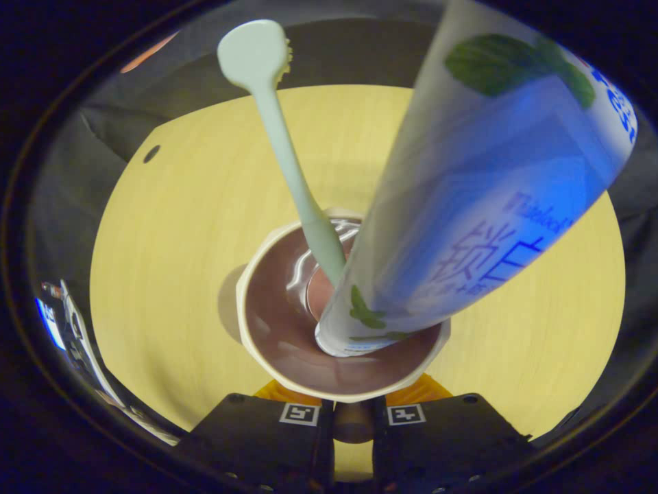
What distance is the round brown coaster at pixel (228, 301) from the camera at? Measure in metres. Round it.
0.21 m.

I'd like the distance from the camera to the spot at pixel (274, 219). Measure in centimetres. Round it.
Looks like 22 cm.

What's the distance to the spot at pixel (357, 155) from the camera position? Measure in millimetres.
Its depth is about 231 mm.

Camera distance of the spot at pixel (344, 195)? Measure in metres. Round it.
0.22 m.

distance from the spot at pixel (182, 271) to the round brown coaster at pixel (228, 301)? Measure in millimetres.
About 84 mm apart.

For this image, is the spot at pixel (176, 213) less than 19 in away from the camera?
yes

